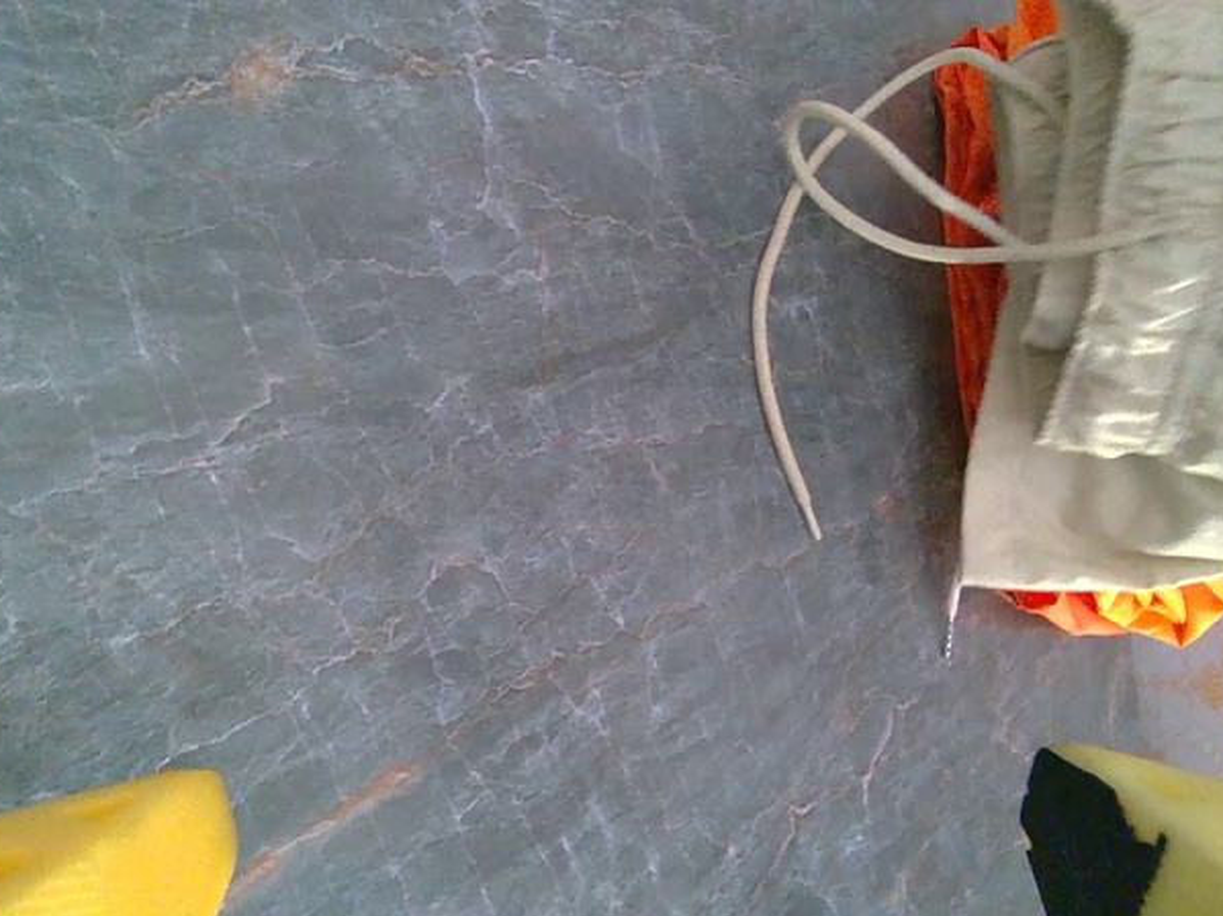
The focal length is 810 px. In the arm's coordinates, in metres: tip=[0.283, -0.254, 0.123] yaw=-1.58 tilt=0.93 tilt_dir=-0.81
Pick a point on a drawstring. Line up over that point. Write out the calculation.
Drawstring: pixel (765, 377)
Spot straight below the gripper: (275, 710)
Offset right in the image ≈ 0.173 m
Offset up in the image ≈ 0.106 m
Image right, in the arm's axes = (cos(yaw), sin(yaw)) = (cos(-1.58), sin(-1.58)) = (-0.009, -1.000)
Image up, in the arm's axes = (-sin(yaw), cos(yaw)) = (1.000, -0.009)
Move = offset right * image right + offset up * image up = 0.173 * (-0.009, -1.000) + 0.106 * (1.000, -0.009) = (0.104, -0.174) m
Goal = tip + move = (0.283, -0.254) + (0.104, -0.174) = (0.387, -0.428) m
Length of the move = sqrt(0.104^2 + (-0.174)^2) = 0.203 m
Lined up before moving (within 0.02 m)? 0.203 >= 0.02, so no
